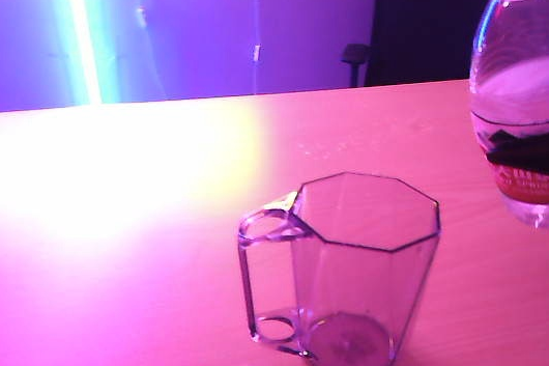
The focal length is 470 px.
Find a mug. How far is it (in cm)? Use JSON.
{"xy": [360, 232], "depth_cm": 29.2}
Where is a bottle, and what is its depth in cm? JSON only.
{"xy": [542, 79], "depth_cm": 25.4}
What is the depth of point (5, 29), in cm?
153.6
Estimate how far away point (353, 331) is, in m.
0.247
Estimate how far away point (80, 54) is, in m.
1.652
